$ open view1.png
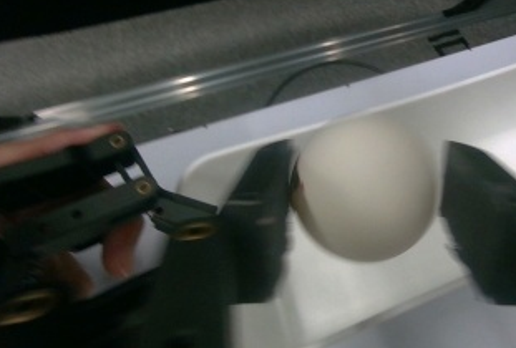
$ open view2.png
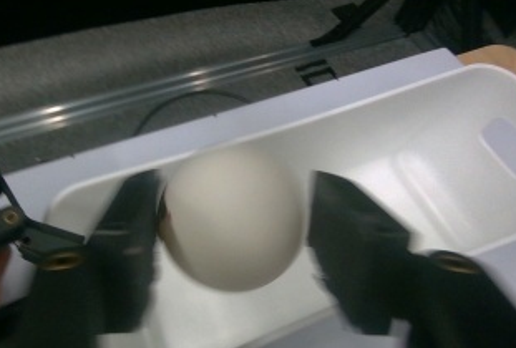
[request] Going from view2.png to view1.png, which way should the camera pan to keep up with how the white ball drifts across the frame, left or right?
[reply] Right.
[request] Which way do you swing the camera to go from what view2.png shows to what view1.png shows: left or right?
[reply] Left.
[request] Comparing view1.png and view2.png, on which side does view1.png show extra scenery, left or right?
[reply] Left.
